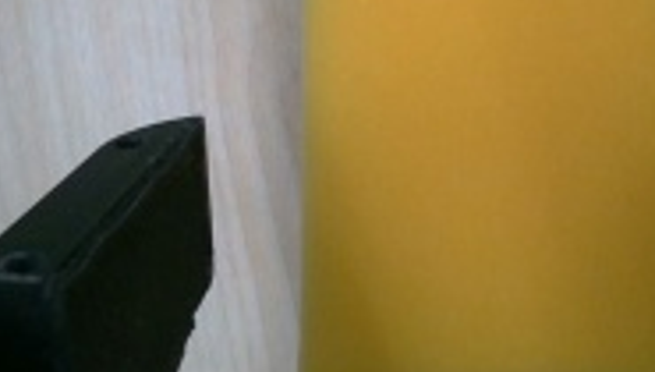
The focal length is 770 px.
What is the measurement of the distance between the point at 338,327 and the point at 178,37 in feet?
0.253

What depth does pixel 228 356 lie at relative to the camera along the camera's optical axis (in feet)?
0.507

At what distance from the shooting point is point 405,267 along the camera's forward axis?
0.391 feet

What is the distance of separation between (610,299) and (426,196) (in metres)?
0.032

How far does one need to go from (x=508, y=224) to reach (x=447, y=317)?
1.7 centimetres

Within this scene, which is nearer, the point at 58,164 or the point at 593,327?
the point at 593,327

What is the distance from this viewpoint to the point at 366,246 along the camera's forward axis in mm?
121

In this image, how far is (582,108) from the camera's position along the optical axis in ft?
0.389

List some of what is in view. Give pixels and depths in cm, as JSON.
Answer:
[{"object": "yellow sponge", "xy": [525, 65], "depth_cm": 12.1}]

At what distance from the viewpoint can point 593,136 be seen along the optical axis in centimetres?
11.8

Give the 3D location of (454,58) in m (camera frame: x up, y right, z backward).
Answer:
(0.021, 0.021, -0.122)

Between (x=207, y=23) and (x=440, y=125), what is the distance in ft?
0.218

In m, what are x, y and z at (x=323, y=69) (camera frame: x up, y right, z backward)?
(0.019, 0.000, -0.126)

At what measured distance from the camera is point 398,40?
124 millimetres

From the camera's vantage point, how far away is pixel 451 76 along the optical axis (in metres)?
0.122

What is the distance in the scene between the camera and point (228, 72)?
6.40 inches

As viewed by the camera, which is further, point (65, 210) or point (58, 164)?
point (58, 164)
